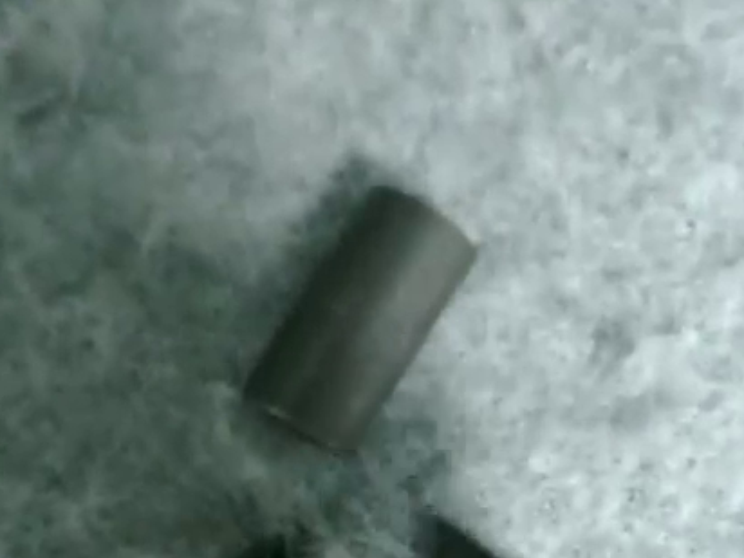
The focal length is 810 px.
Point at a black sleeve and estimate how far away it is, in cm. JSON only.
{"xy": [362, 315], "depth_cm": 10.8}
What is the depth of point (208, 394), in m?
0.12
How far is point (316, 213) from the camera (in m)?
0.12
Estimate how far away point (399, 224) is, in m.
0.11
